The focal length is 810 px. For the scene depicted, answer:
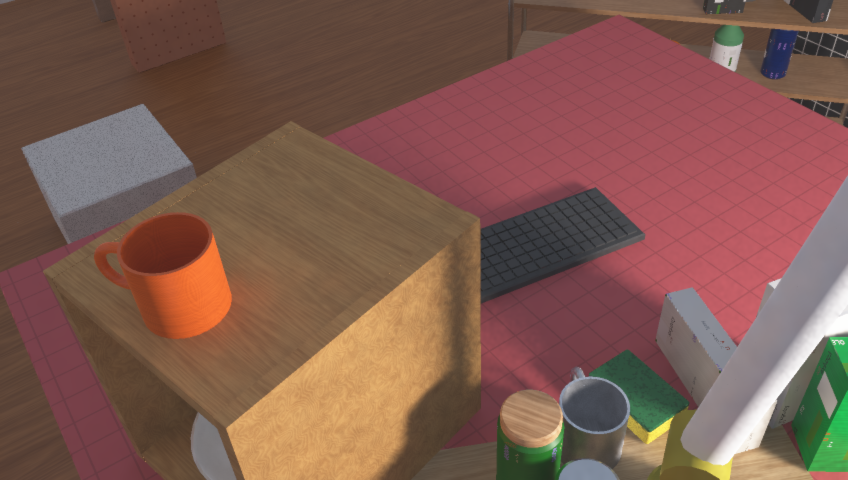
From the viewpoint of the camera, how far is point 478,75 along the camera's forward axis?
5.219 ft

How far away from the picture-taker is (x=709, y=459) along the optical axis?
77.9cm

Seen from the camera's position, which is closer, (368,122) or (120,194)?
(368,122)

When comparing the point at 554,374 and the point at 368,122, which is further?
the point at 368,122

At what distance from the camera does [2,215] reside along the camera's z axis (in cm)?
235.7

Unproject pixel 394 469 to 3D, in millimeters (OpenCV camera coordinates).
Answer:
(-33, 253, 891)

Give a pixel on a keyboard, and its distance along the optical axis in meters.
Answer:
(551,241), 1.201 meters

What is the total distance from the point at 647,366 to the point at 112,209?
1470 millimetres

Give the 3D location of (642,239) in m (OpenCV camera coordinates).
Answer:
(0.328, -0.001, 1.213)

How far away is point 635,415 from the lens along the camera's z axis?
950mm

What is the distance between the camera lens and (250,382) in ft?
2.17

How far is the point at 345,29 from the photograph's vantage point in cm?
309.6

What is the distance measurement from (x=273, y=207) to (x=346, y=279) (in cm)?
13.6

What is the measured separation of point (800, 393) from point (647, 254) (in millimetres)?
324

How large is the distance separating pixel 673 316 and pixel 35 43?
2.93 metres

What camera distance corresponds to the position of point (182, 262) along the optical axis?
741 mm

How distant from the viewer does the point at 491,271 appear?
1.16 meters

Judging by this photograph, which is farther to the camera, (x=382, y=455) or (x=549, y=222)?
(x=549, y=222)
